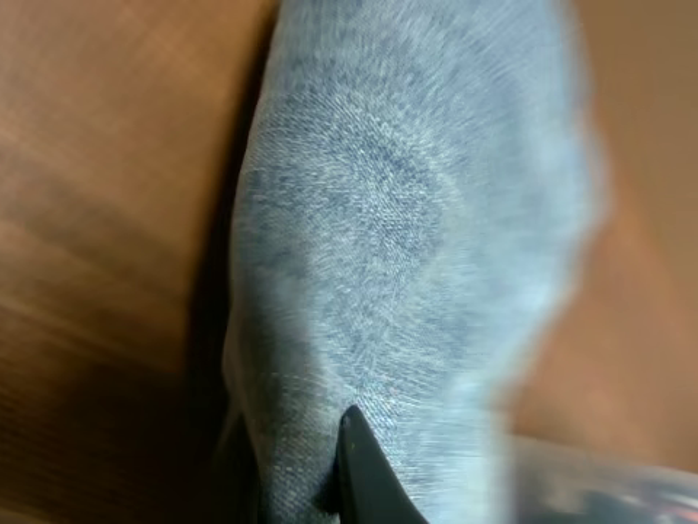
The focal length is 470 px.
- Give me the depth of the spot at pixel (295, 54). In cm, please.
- Approximately 14.6 centimetres.
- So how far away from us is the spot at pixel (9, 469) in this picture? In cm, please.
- Approximately 10.7 centimetres.
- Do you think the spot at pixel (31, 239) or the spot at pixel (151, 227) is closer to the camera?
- The spot at pixel (31, 239).
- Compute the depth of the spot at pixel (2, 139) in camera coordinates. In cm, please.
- Approximately 10.5 centimetres.
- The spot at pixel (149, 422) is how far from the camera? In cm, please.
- Approximately 13.1 centimetres.
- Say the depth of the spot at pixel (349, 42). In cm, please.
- Approximately 15.2 centimetres.
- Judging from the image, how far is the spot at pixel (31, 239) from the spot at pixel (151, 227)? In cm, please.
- Approximately 3.1 centimetres.
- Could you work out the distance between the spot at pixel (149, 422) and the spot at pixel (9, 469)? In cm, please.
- Approximately 3.5 centimetres.
